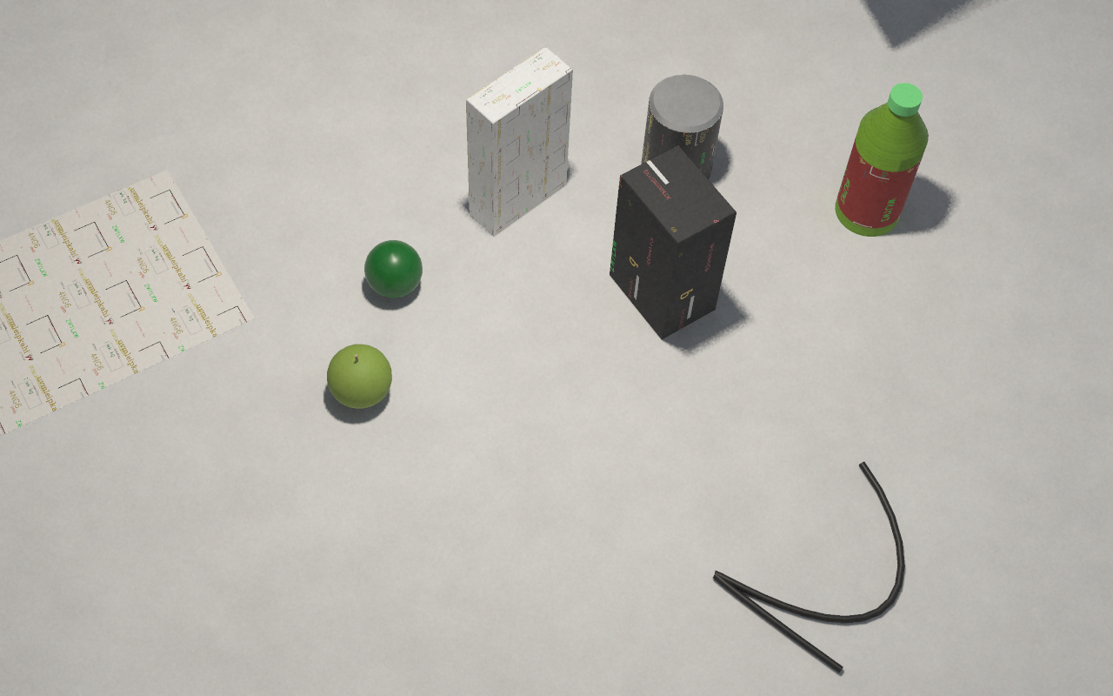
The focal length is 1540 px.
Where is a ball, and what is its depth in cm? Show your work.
Pixel: (393, 269)
Edges: (364, 269), (422, 269)
Span in pixels = 422 − 364 = 58 px
Actual span ≈ 5.5 cm
Depth = focal length × actual span ÷ span in pixels = 1540 × 5.5 ÷ 58 = 146.0 cm
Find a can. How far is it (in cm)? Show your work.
Pixel: (683, 120)
Edges: (647, 117), (718, 130)
Span in pixels = √((718 − 647)² + (130 − 117)²) = 72 px
Actual span ≈ 7.1 cm
Depth = focal length × actual span ÷ span in pixels = 1540 × 7.1 ÷ 72 = 151.9 cm
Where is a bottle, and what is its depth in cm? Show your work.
Pixel: (883, 163)
Edges: (852, 148), (916, 169)
Span in pixels = √((916 − 852)² + (169 − 148)²) = 67 px
Actual span ≈ 6.5 cm
Depth = focal length × actual span ÷ span in pixels = 1540 × 6.5 ÷ 67 = 149.4 cm
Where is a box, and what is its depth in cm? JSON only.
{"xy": [670, 241], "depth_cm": 137.5}
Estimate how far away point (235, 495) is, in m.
1.405
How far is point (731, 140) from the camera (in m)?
1.636
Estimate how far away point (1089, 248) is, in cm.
157.7
